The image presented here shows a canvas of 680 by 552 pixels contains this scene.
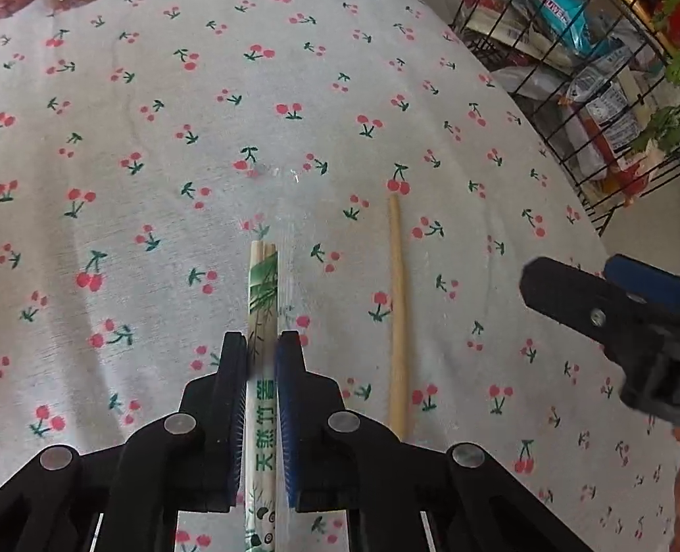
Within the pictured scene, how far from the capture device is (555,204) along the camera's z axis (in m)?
0.228

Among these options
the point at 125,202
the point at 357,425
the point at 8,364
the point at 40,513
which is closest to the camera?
the point at 40,513

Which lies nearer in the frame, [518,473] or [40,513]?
[40,513]

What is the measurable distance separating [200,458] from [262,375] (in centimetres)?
4.8

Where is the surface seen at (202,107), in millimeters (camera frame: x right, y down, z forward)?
(-67, -85, 182)

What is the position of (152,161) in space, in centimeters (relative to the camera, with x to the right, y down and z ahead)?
(-8.5, -5.3, 16.6)

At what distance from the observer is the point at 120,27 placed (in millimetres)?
181

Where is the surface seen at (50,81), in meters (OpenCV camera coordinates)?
(-0.154, -0.106, 0.158)

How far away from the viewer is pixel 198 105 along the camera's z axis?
0.595ft

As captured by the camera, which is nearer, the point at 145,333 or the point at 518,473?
the point at 145,333

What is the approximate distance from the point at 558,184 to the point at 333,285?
173 millimetres

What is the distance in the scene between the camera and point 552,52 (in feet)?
1.040

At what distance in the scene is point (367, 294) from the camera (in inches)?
6.97

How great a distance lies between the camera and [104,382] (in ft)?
0.439

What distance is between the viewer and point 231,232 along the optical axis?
0.168 metres

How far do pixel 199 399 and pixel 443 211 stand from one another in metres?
0.158

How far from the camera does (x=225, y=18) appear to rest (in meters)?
0.204

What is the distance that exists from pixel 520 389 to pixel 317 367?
0.347 feet

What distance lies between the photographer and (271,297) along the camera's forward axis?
13.1 centimetres

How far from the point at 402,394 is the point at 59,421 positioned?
0.462 ft

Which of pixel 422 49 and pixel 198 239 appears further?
pixel 422 49

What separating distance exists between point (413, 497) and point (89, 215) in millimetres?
164

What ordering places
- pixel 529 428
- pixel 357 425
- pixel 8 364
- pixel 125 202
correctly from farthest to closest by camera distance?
pixel 529 428
pixel 125 202
pixel 8 364
pixel 357 425
